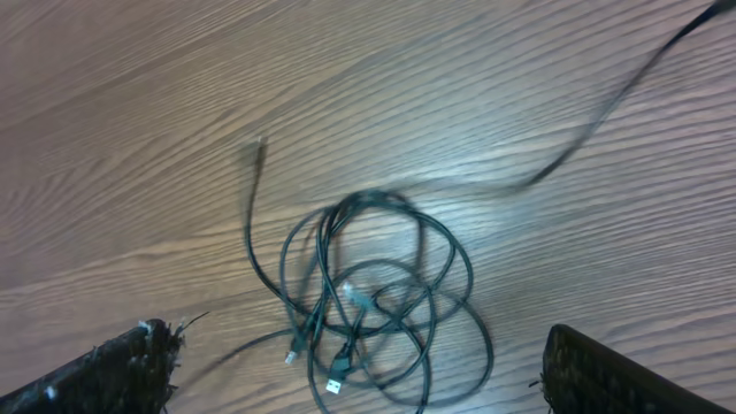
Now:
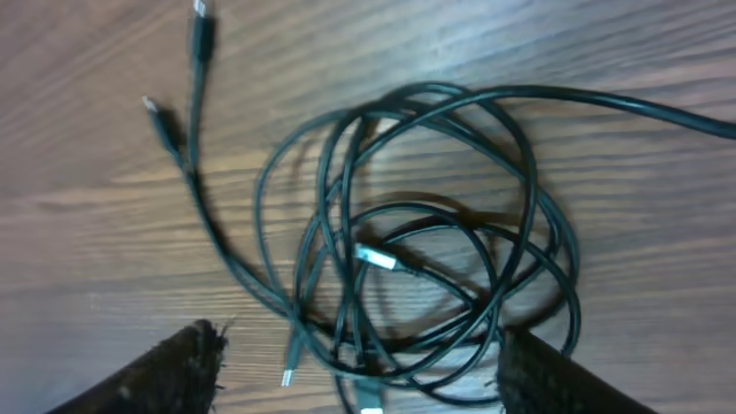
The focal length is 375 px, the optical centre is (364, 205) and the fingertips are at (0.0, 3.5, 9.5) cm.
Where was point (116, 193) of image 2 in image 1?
[196, 242]
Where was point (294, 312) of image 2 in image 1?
[293, 313]
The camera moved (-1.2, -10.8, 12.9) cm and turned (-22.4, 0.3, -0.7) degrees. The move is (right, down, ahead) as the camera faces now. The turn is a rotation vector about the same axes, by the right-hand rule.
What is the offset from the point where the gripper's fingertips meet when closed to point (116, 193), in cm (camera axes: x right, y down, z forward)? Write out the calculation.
Match in image 1: (196, 242)
Lens distortion: small
With the camera's turn undone = (196, 242) rotated by (22.4, -0.3, 0.7) degrees = (187, 90)
Parallax in y = 90 - 193 = -103 px
Pixels from centre = 90 - 205 = -115 px
Depth = (focal length · move down - pixels from centre · move ahead) / parallax = (375 · (-10.8) - (-115) · 12.9) / (-103) = (-4050 - (-1483.5)) / (-103) = -2566.5 / (-103) = 24.9 cm
Right of the camera ≈ -16.7 cm
Down from the camera ≈ -0.8 cm
Offset = (right, down, depth) - fingertips = (-16.7, -0.8, 24.9) - (0.0, 3.5, 9.5) = (-16.7, -4.3, 15.4) cm
Between the fingers? no
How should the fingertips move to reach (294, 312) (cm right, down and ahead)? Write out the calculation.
Match in image 1: (293, 313)
Lens distortion: small
With the camera's turn undone = (293, 313) rotated by (22.4, -0.3, 0.7) degrees = (293, 163)
Parallax in y = 163 - 312 = -149 px
Pixels from centre = 163 - 205 = -42 px
Depth = (focal length · move down - pixels from centre · move ahead) / parallax = (375 · (-10.8) - (-42) · 12.9) / (-149) = (-4050 - (-541.8)) / (-149) = -3508.2 / (-149) = 23.5 cm
Right of the camera = (x - centre x) · depth / focal length = (294 - 364) · 23.5 / 375 = -4.4 cm
Down from the camera = (y - centre y) · depth / focal length = (312 - 205) · 23.5 / 375 = 6.7 cm
Offset = (right, down, depth) - fingertips = (-4.4, 6.7, 23.5) - (0.0, 3.5, 9.5) = (-4.4, 3.2, 14.0) cm
Between the fingers? no
